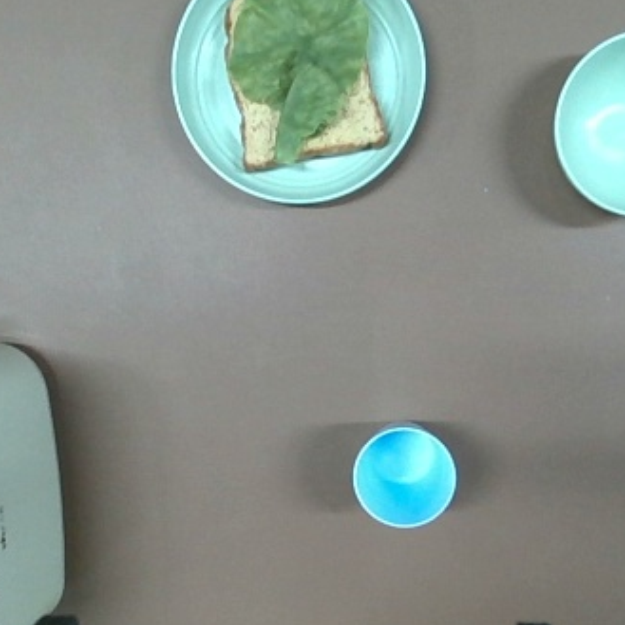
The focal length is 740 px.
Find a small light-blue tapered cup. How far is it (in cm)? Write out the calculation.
Position in the image: (403, 466)
Edge pixels: (369, 513), (440, 442)
Size in pixels = sqrt((440 - 369)^2 + (513 - 442)^2) = 100 px
Physical size ≈ 8.1 cm
Distance from the camera = focal length * physical size / size in pixels = 740 * 8.1 / 100 = 59.9 cm
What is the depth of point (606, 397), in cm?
62.6
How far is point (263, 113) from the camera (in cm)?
57.6
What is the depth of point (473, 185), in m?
0.605
